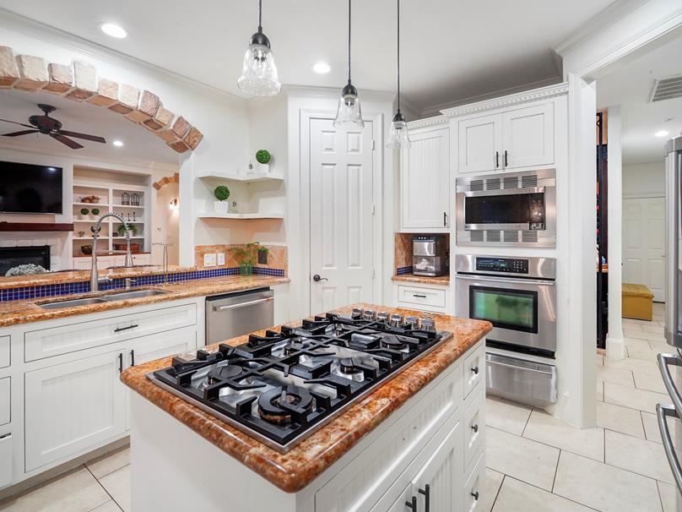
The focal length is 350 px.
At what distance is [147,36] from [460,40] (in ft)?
7.23

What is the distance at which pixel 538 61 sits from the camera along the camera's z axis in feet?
8.99

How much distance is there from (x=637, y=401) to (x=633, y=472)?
43.0 inches

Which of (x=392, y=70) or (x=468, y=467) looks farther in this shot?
(x=392, y=70)

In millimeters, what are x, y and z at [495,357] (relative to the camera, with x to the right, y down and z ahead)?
(1255, 820, 2814)

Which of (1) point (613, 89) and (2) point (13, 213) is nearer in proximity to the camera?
(1) point (613, 89)

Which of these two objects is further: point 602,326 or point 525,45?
point 602,326

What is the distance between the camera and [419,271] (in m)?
3.47

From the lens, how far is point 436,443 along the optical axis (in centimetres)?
116

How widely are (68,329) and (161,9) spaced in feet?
6.44

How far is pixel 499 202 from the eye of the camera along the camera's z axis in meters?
2.73

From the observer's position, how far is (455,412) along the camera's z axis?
131cm

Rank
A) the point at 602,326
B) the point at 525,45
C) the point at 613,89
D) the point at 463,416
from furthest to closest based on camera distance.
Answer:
1. the point at 602,326
2. the point at 613,89
3. the point at 525,45
4. the point at 463,416

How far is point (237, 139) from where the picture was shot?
3558 millimetres

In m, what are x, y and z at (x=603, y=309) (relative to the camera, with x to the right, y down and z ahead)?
(2.94, 0.59, 3.83)

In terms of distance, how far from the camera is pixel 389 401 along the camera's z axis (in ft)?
2.90

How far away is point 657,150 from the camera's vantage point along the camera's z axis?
215 inches

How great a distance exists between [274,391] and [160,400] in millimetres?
310

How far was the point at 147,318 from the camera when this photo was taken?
2323 millimetres

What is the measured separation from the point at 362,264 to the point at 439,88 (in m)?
1.84

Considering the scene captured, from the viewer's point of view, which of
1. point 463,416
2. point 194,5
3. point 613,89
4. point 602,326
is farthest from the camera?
point 602,326

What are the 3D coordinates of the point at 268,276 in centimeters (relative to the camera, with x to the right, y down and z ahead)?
(-69, 19, 340)

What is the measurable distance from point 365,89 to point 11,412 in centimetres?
335
